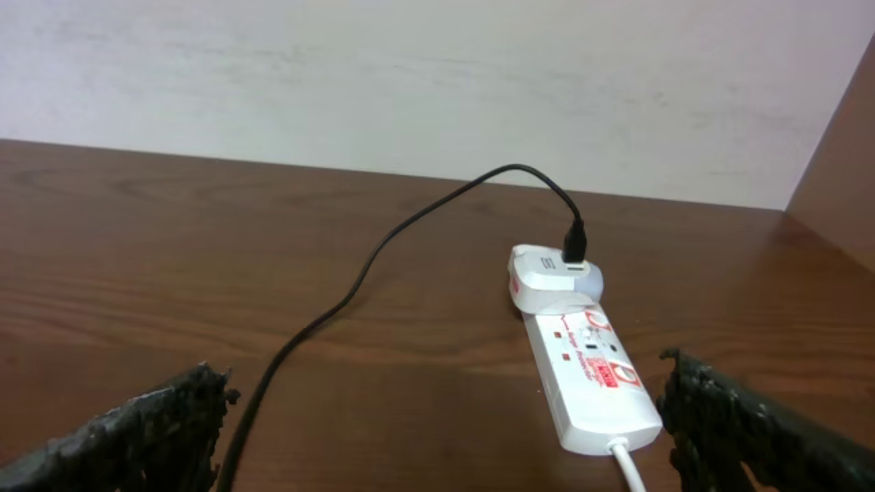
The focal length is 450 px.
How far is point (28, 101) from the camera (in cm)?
55.4
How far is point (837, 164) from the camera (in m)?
0.582
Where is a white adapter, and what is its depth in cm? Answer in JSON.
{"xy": [603, 409], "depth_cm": 27.0}
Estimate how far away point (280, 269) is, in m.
0.403
